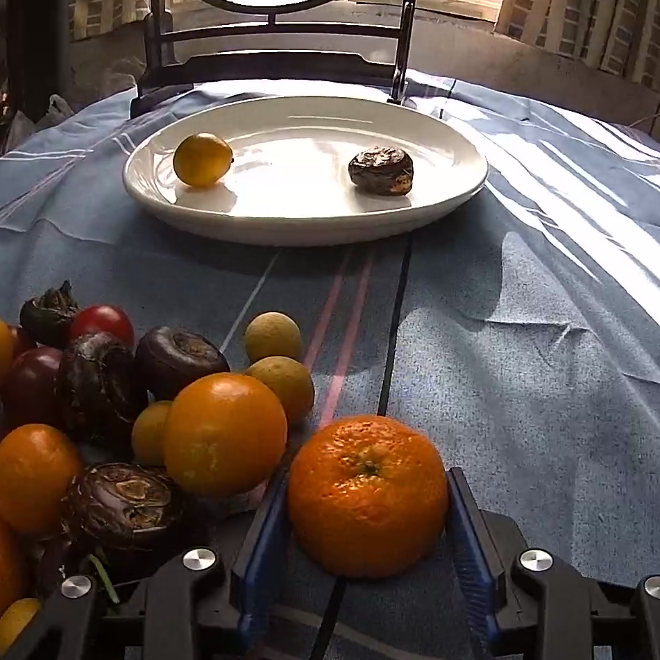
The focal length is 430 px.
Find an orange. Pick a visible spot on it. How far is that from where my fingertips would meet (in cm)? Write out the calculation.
Where the fingertips would meet: pixel (373, 489), depth: about 12.9 cm
Orange: pixel (368, 492), depth: about 10.0 cm
Ahead = object depth - fingertip depth = 10.0 - 12.9 = -2.9 cm
Right of the fingertips: about -0.1 cm
Down from the fingertips: about -0.7 cm
Straight-line distance = sqrt(ahead^2 + right^2 + down^2) = sqrt((-2.9)^2 + (-0.1)^2 + (-0.7)^2) = 3.0 cm
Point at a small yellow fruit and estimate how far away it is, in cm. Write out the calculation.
Position in the image: (291, 382)
Opposite edges: (264, 358), (310, 409)
Apparent size = sqrt((310 - 264)^2 + (409 - 358)^2) = 69 px
Actual size: about 2.4 cm
Depth = focal length * actual size / apparent size = 430 * 2.4 / 69 = 15.0 cm
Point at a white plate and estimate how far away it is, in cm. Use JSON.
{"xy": [288, 191], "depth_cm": 26.5}
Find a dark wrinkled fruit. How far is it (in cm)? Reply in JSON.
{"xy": [172, 357], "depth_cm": 13.5}
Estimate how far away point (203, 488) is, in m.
0.101
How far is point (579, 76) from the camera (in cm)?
84.3
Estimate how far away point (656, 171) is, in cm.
43.8
